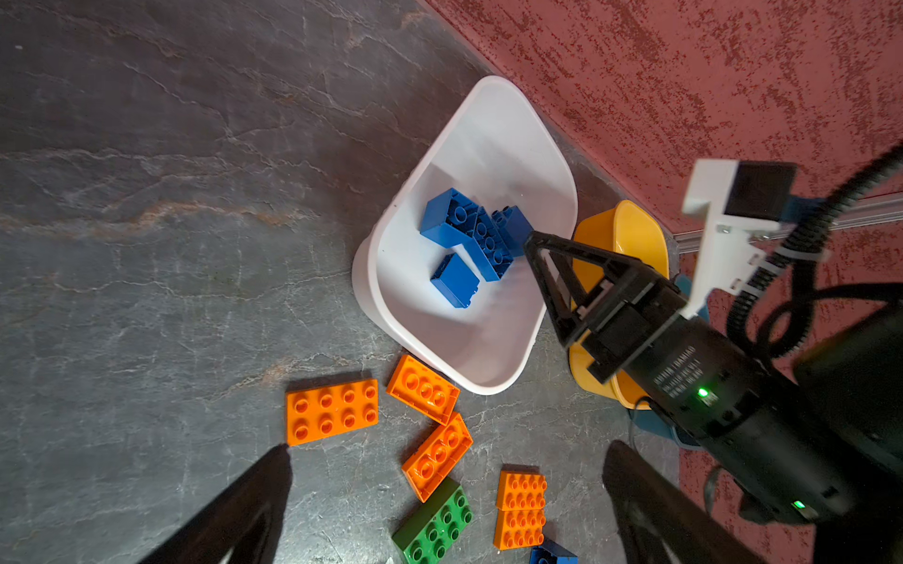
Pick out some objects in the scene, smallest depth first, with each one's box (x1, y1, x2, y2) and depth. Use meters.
- orange toy brick: [286, 379, 378, 446], 0.219 m
- green toy brick: [392, 478, 473, 564], 0.248 m
- orange toy brick: [387, 354, 460, 425], 0.266 m
- blue toy brick: [420, 188, 478, 248], 0.269 m
- orange toy brick: [402, 413, 473, 502], 0.270 m
- blue toy brick: [431, 252, 479, 308], 0.292 m
- blue toy brick: [464, 206, 513, 282], 0.310 m
- orange toy brick: [493, 509, 546, 550], 0.321 m
- orange toy brick: [496, 471, 547, 511], 0.327 m
- white plastic bin: [352, 77, 577, 395], 0.348 m

